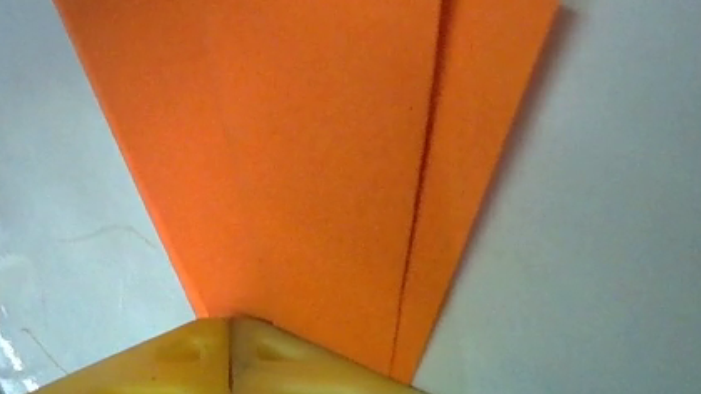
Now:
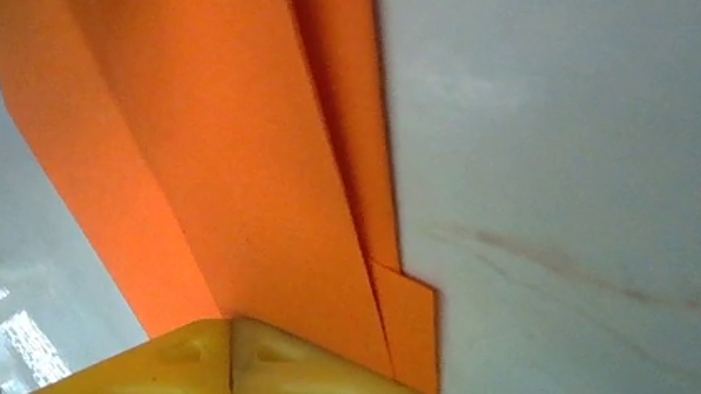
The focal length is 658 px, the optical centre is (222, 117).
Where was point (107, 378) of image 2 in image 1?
on the gripper
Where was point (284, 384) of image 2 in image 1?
on the gripper
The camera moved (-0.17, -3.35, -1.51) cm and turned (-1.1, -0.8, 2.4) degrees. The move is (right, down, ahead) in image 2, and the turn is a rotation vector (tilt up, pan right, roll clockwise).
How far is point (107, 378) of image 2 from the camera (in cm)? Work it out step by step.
Same point in image 1: it moves with the camera, so can't triangulate
Depth by eye ~ 7.3 cm
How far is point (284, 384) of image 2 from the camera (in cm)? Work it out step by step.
Same point in image 1: it moves with the camera, so can't triangulate
Depth by eye ~ 7.2 cm
